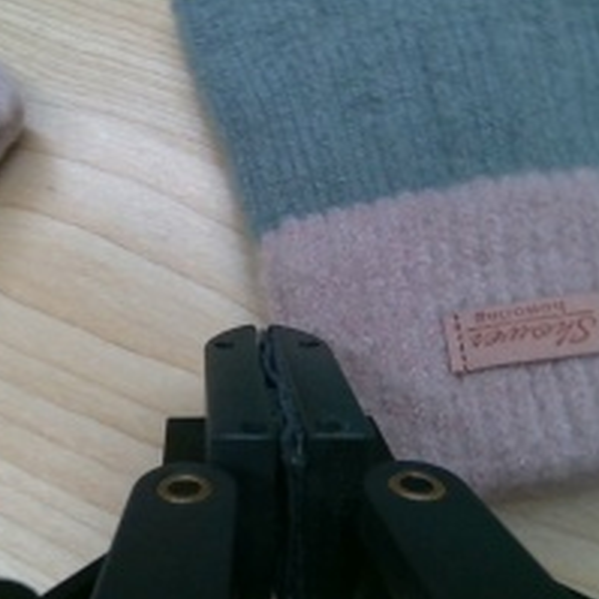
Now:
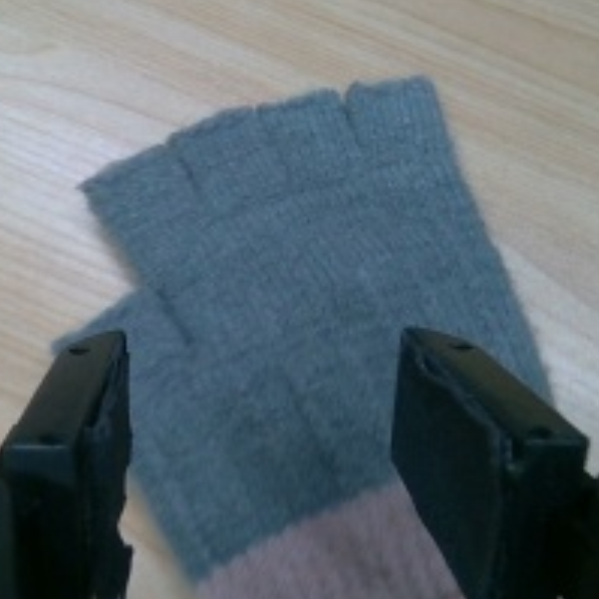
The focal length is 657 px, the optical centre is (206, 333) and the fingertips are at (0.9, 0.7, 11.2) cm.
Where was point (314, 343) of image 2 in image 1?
[466, 28]
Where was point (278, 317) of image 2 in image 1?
out of view
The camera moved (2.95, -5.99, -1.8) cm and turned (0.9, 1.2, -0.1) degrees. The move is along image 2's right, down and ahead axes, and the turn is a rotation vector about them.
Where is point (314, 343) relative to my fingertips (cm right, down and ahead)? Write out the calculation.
Same point in image 1: (466, 28)
Lens distortion: small
With the camera's turn undone = (466, 28) rotated by (-0.9, -1.2, 0.1) degrees = (449, 43)
Disparity in y = 43 - 343 = -300 px
Pixels from centre = 43 - 333 = -290 px
Depth = (focal length × move down - pixels from centre × move ahead) / disparity = (657 × (-5.99) - (-290) × (-1.8)) / (-300) = (-3935.43 - 522) / (-300) = -4457.43 / (-300) = 14.9 cm
Right of the camera = (x - centre x) × depth / focal length = (314 - 206) × 14.9 / 657 = 2.4 cm
Down from the camera = (y - centre y) × depth / focal length = (343 - 333) × 14.9 / 657 = 0.2 cm
Offset = (right, down, depth) - fingertips = (2.4, 0.2, 14.9) - (0.9, 0.7, 11.2) = (1.5, -0.5, 3.7) cm
Between the fingers? no
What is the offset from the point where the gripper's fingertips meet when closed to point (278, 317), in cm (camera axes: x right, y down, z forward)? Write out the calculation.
Same point in image 1: out of view, so can't triangulate
Estimated depth ≈ 15.8 cm
Right of the camera = (x - centre x) × depth / focal length = (278 - 206) × 15.8 / 657 = 1.7 cm
Down from the camera = (y - centre y) × depth / focal length = (317 - 333) × 15.8 / 657 = -0.4 cm
Offset = (right, down, depth) - fingertips = (1.7, -0.4, 15.8) - (0.9, 0.7, 11.2) = (0.8, -1.1, 4.6) cm
Between the fingers? no
